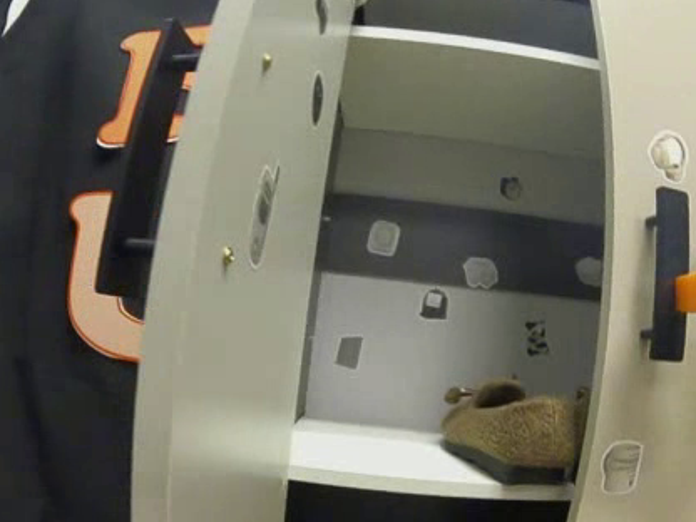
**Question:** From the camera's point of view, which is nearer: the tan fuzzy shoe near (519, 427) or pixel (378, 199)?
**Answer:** tan fuzzy shoe near (519, 427)

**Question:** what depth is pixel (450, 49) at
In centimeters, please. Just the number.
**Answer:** 51.0

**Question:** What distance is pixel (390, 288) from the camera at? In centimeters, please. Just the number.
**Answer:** 74.9

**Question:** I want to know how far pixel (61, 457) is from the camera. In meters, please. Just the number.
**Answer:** 0.873

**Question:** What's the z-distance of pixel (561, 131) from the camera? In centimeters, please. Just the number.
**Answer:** 65.8

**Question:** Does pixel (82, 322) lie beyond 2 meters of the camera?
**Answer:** no

